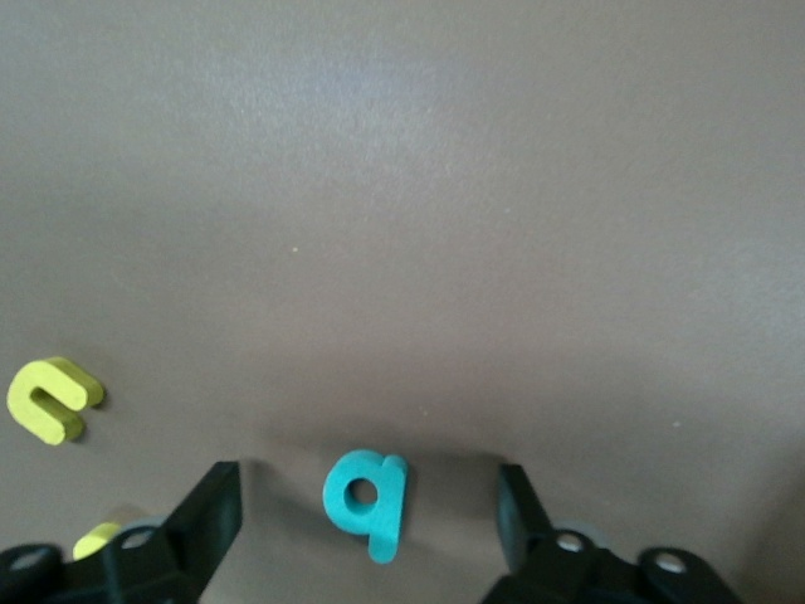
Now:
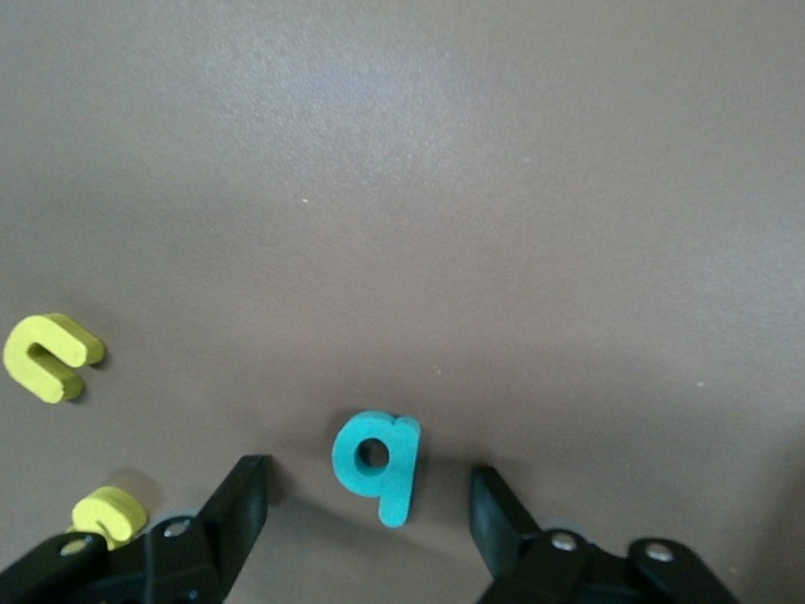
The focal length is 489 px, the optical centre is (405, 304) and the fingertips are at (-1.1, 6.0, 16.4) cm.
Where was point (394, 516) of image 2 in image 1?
[383, 552]
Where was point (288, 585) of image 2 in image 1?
out of view
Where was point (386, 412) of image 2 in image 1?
[376, 450]
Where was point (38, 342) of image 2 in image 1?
[40, 387]
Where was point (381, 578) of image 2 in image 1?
out of view
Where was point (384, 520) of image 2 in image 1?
[373, 557]
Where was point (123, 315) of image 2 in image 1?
[122, 357]
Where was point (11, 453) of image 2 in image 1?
[15, 492]
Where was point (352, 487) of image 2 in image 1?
[341, 524]
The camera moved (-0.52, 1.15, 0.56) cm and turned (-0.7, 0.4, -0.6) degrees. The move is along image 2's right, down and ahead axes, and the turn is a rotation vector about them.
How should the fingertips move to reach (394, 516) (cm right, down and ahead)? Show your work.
In image 1: (383, 552)
Lens distortion: small
Corrected for the turn = (383, 552) rotated by (0.7, -0.4, 0.6) degrees = (377, 544)
Parallax in y = 544 - 516 = 28 px
Pixels from centre = 544 - 304 = 240 px
Depth = (focal length * move down - pixels from centre * move ahead) / parallax = (489 * 1.15 - 240 * 0.56) / 28 = (562.35 - 134.4) / 28 = 427.95 / 28 = 15.3 cm
Right of the camera = (x - centre x) * depth / focal length = (394 - 405) * 15.3 / 489 = -0.3 cm
Down from the camera = (y - centre y) * depth / focal length = (516 - 304) * 15.3 / 489 = 6.6 cm
Offset = (right, down, depth) - fingertips = (-0.3, 6.6, 15.3) - (-1.1, 6.0, 16.4) = (0.8, 0.6, -1.1) cm
Between the fingers? yes
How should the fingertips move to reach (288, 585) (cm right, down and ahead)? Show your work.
In image 1: out of view, so can't triangulate
Depth by eye ≈ 15.6 cm
Right of the camera ≈ -3.8 cm
Down from the camera ≈ 9.1 cm
Offset = (right, down, depth) - fingertips = (-3.8, 9.1, 15.6) - (-1.1, 6.0, 16.4) = (-2.7, 3.1, -0.8) cm
Between the fingers? no
